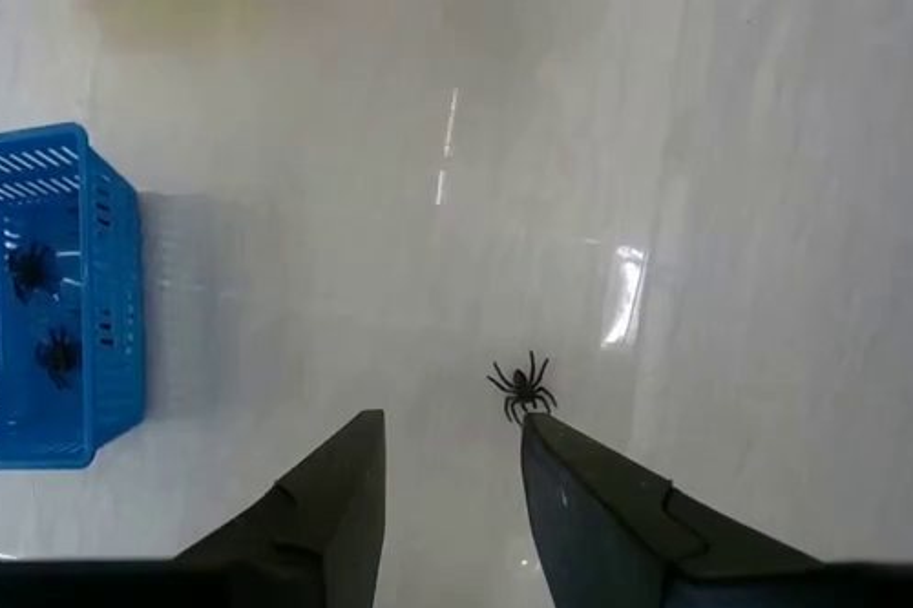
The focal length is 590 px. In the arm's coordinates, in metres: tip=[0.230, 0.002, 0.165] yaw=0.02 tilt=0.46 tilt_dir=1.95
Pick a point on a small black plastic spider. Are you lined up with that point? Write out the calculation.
Small black plastic spider: pixel (524, 389)
Going straight down, the gripper lands at: (489, 405)
Offset right in the picture ~ 0.017 m
Offset up in the picture ~ 0.007 m
Picture right, in the arm's axes = (cos(yaw), sin(yaw)) = (cos(0.02), sin(0.02)) = (1.000, 0.020)
Picture up, in the arm's axes = (-sin(yaw), cos(yaw)) = (-0.020, 1.000)
Move = offset right * picture right + offset up * picture up = 0.017 * (1.000, 0.020) + 0.007 * (-0.020, 1.000) = (0.017, 0.007) m
Goal = tip + move = (0.230, 0.002) + (0.017, 0.007) = (0.247, 0.009) m
Length of the move = sqrt(0.017**2 + 0.007**2) = 0.018 m
Lined up (within 0.02 m)? 0.018 < 0.02, so yes
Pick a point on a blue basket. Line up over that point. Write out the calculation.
Blue basket: pixel (8, 220)
Going straight down, the gripper lands at: (489, 405)
Offset right in the picture ~ -0.262 m
Offset up in the picture ~ 0.101 m
Picture right, in the arm's axes = (cos(yaw), sin(yaw)) = (cos(0.02), sin(0.02)) = (1.000, 0.020)
Picture up, in the arm's axes = (-sin(yaw), cos(yaw)) = (-0.020, 1.000)
Move = offset right * picture right + offset up * picture up = -0.262 * (1.000, 0.020) + 0.101 * (-0.020, 1.000) = (-0.264, 0.096) m
Goal = tip + move = (0.230, 0.002) + (-0.264, 0.096) = (-0.034, 0.098) m
Length of the move = sqrt((-0.264)**2 + 0.096**2) = 0.281 m
Lined up before the move (within 0.02 m)? 0.281 >= 0.02, so no
